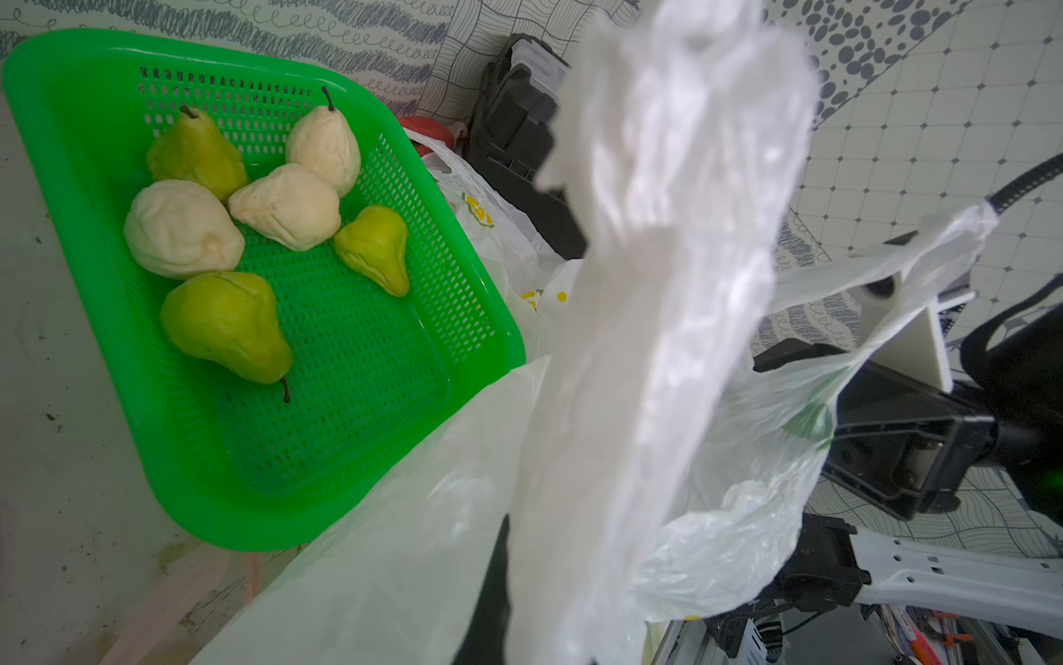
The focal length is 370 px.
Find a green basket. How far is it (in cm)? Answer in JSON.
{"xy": [260, 469], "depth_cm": 28.2}
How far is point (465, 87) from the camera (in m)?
0.601
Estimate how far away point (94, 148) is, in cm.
28.0
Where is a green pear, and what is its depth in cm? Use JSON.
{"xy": [371, 241], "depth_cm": 36.0}
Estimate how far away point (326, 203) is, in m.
0.347
